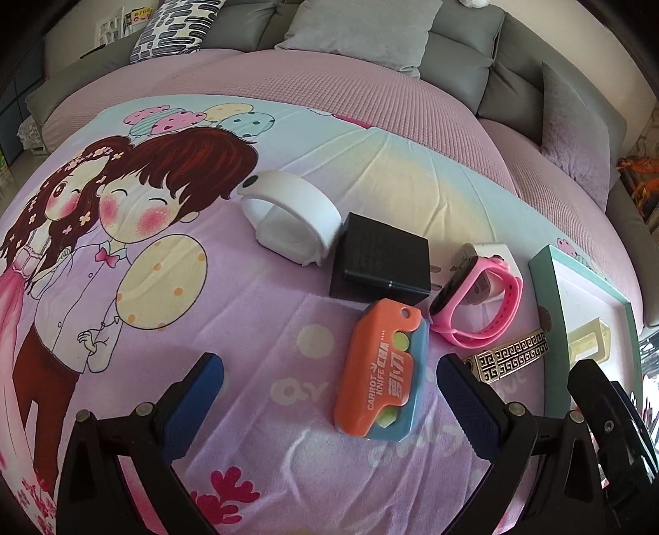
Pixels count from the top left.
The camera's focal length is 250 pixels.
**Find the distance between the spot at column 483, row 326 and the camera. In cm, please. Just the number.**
14.9

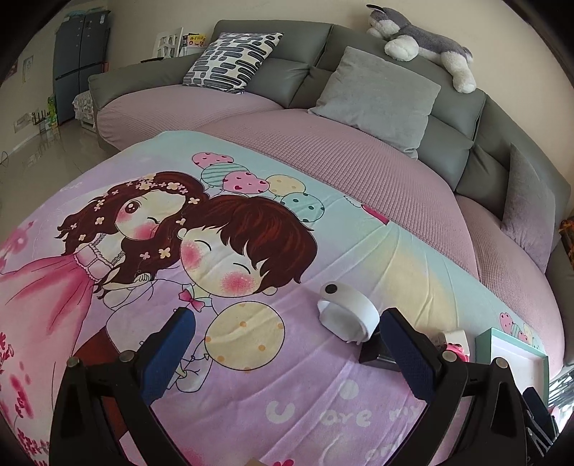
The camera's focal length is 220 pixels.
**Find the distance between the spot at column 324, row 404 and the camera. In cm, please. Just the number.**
14.1

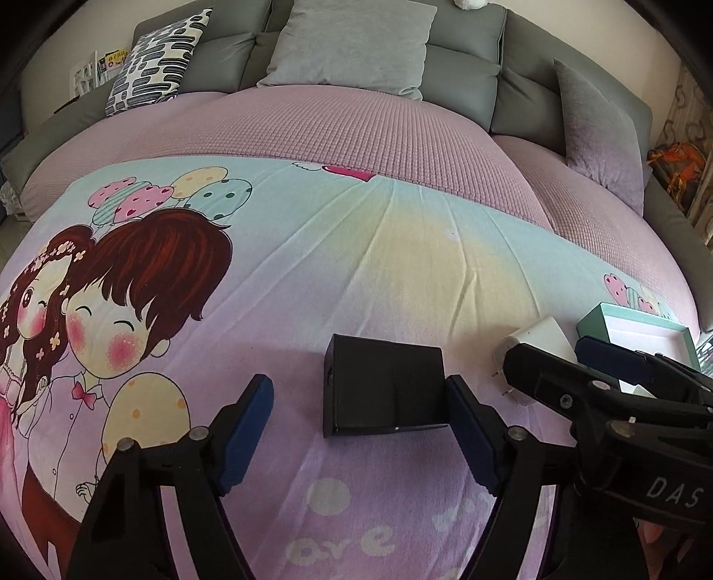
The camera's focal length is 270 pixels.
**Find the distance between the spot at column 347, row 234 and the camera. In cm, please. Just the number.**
18.3

